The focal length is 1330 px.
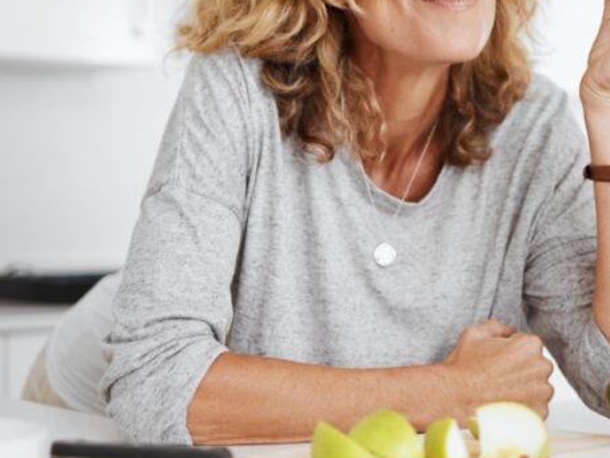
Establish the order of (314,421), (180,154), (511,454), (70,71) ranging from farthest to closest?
(70,71), (180,154), (314,421), (511,454)

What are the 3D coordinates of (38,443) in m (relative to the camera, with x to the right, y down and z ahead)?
(-0.16, 0.13, 0.80)

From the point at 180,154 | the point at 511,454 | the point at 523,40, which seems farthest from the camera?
the point at 523,40

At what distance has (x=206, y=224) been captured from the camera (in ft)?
4.68

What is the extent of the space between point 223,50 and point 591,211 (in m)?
0.50

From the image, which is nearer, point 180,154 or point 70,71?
point 180,154

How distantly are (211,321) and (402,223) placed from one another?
370 millimetres

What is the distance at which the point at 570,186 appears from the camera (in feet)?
5.46

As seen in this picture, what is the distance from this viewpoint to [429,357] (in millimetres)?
1620

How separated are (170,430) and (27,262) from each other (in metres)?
2.47

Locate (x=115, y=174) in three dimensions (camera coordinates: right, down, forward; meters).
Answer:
(-0.52, -0.15, 3.76)

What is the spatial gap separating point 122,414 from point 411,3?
0.62 metres

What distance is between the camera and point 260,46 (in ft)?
5.36

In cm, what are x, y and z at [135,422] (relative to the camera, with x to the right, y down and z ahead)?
(-16, 18, 127)

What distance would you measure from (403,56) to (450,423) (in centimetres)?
77

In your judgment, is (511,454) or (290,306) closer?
(511,454)

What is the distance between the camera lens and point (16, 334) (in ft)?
9.73

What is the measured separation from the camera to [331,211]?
1601 millimetres

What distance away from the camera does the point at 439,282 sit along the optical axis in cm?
162

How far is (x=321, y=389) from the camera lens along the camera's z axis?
4.03 feet

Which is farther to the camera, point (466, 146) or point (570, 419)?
point (466, 146)

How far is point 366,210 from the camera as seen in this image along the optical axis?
163cm

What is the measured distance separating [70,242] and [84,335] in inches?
66.0
